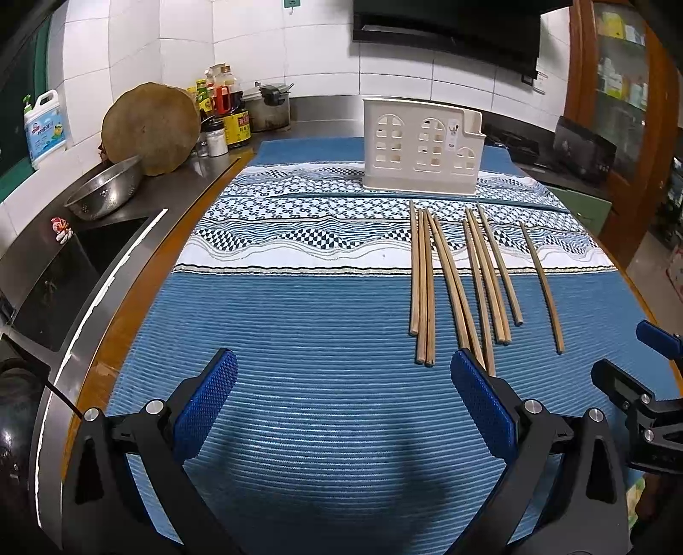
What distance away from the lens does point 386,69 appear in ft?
2.879

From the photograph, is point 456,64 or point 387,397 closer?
point 387,397

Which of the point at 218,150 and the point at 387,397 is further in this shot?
the point at 218,150

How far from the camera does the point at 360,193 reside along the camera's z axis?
0.385 metres

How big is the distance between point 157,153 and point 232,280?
644 millimetres

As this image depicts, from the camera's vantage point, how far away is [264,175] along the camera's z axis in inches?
18.27

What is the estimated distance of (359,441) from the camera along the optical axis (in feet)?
0.491

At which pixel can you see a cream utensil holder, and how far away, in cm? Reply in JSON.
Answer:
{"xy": [421, 143], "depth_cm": 33.9}

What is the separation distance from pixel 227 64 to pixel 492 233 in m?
1.250

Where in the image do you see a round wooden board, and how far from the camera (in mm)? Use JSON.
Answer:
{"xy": [149, 128], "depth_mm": 509}

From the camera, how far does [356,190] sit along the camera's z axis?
0.396m

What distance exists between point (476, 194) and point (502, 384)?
0.406 metres

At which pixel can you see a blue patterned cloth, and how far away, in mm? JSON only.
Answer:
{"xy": [299, 325], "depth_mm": 221}

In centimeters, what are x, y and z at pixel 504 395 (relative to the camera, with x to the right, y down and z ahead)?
(5.4, 4.0, 7.0)

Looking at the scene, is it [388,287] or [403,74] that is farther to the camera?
[403,74]

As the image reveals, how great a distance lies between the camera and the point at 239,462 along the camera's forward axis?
0.133 m

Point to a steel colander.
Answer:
(105,187)

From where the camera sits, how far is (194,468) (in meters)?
0.123

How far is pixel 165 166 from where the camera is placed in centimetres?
60.4

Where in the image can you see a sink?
(85,260)

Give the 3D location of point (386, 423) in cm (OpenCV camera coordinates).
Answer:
(2.9, 10.0, 15.8)

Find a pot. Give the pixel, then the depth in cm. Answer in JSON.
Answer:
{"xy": [268, 106], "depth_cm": 79.4}

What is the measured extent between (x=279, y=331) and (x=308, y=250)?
11.0 cm
